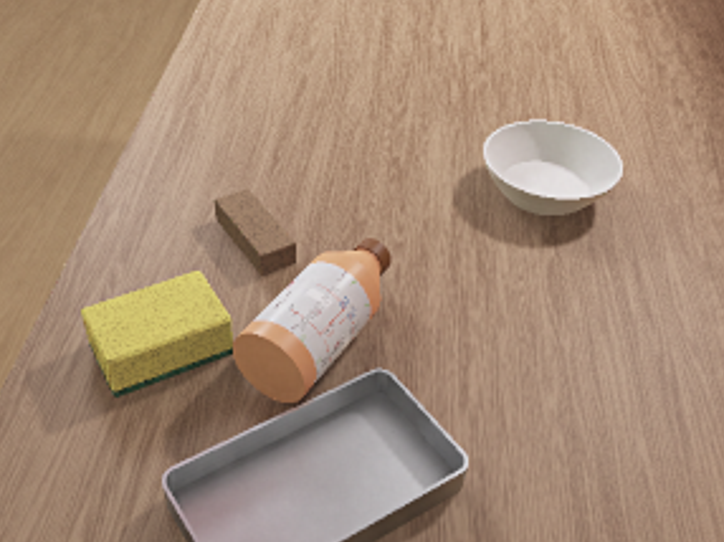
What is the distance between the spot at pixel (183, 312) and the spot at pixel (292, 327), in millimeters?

90 millimeters

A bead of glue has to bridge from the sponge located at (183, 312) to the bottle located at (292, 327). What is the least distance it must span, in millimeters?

15 millimeters

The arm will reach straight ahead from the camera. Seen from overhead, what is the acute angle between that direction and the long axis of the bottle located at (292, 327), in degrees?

28°

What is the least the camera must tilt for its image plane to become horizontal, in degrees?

48°

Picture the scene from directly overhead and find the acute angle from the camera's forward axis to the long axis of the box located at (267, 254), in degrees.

36°

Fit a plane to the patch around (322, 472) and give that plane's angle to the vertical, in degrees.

90°

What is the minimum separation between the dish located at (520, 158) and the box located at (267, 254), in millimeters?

192 millimeters

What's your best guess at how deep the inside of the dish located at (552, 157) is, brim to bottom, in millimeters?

32 millimeters

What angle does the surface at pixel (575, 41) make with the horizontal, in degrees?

0°

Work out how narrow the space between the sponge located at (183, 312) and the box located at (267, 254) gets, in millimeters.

56 millimeters

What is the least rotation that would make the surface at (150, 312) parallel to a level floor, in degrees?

0°

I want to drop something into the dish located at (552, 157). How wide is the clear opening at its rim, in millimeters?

119 millimeters

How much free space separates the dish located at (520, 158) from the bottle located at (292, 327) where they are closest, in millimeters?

146 millimeters

